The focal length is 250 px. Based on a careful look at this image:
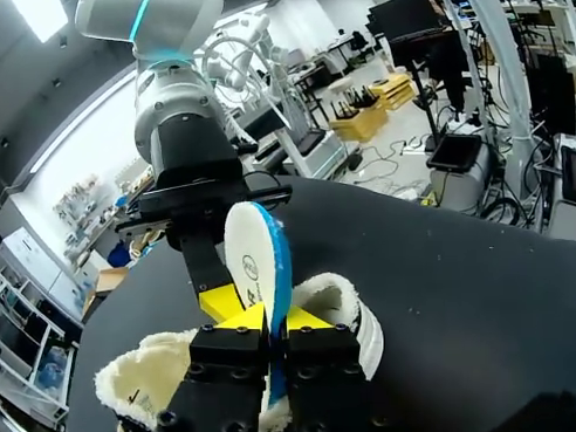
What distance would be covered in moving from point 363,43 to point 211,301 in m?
6.94

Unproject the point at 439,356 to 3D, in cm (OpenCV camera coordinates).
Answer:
(9.7, 8.8, 11.6)

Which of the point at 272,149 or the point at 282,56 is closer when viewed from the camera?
the point at 282,56

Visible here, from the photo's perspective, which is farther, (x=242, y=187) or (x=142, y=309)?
(x=142, y=309)

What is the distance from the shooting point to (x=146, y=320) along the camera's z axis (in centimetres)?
33.2

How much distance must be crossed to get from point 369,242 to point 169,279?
347 millimetres

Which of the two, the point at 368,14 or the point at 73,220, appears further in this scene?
the point at 368,14

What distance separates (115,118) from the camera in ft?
11.11

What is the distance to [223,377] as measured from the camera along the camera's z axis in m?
0.06

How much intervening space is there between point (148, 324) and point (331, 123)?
2209 millimetres

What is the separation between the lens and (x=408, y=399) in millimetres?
107

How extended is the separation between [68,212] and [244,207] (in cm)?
508.7

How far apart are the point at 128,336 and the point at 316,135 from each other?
5.721 ft

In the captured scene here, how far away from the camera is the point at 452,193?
0.84 metres

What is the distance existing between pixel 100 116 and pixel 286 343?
4930mm

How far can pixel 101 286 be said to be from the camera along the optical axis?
1049mm

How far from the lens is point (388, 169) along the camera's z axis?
1620mm

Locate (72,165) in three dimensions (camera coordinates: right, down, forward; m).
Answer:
(-3.889, -0.910, 3.139)

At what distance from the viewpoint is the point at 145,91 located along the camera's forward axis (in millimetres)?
201

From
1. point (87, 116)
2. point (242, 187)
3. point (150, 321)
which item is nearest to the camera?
point (242, 187)

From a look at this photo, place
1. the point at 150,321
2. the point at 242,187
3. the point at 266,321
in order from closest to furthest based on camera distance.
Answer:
the point at 266,321
the point at 242,187
the point at 150,321

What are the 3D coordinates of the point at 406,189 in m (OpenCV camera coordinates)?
(0.717, -0.160, 1.366)

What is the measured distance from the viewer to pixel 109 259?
10.559ft
